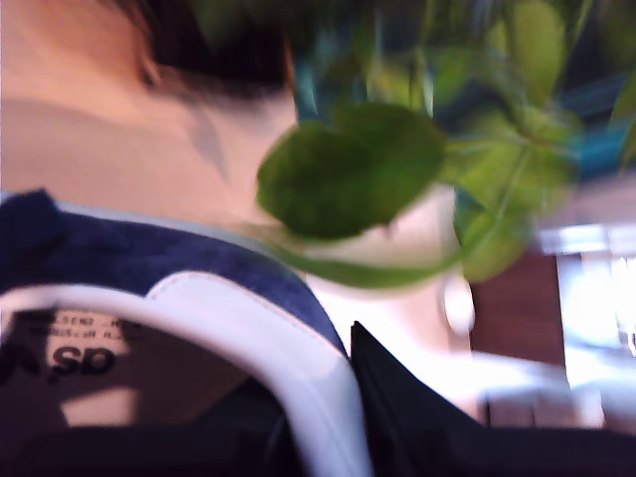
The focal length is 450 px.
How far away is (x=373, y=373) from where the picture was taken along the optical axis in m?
0.098

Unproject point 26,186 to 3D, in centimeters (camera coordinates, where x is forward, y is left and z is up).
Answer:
(32.7, 21.4, 3.8)

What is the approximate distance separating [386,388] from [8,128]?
350mm

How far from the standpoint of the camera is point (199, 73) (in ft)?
1.286

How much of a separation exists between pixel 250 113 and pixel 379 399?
387 mm

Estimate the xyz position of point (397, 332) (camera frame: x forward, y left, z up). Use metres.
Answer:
(0.524, -0.086, -0.109)

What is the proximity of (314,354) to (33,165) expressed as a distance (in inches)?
12.95

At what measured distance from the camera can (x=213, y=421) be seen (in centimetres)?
7.9

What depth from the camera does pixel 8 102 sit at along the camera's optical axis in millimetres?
325

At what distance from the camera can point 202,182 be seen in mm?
403

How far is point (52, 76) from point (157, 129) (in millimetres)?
82

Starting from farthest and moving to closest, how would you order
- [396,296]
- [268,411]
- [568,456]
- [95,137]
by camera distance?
[396,296]
[95,137]
[268,411]
[568,456]

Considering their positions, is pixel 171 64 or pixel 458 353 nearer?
pixel 171 64

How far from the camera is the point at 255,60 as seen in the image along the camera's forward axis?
1.324 ft

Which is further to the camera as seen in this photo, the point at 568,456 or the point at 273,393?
the point at 273,393

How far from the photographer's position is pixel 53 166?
0.338 m

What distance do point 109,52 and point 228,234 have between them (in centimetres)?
17.5

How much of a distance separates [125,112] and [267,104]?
0.134 meters

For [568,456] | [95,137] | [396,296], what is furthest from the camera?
[396,296]

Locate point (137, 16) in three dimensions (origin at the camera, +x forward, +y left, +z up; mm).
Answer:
(370, 151, 181)

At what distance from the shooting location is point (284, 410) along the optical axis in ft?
0.277

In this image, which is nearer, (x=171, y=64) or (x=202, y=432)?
(x=202, y=432)

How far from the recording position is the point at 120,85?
36.9 centimetres
